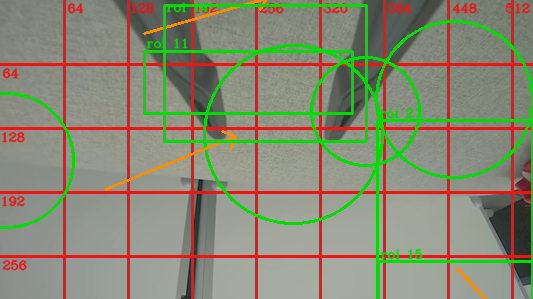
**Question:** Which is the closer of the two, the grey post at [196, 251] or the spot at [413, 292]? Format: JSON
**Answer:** {"value": "grey post at [196, 251]"}

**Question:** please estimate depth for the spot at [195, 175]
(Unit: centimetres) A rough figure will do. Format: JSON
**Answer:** {"value_cm": 32}

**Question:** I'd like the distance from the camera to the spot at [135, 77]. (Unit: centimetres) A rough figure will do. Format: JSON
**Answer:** {"value_cm": 17}

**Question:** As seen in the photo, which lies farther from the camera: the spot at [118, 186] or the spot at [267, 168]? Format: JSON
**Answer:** {"value": "spot at [118, 186]"}

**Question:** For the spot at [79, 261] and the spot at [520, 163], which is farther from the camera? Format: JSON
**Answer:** {"value": "spot at [79, 261]"}

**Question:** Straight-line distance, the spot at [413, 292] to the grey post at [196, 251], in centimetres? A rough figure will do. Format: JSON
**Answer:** {"value_cm": 55}

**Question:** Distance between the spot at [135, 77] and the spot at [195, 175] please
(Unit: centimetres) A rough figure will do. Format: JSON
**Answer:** {"value_cm": 17}

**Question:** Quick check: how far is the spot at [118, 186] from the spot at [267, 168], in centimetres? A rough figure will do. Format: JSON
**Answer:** {"value_cm": 40}

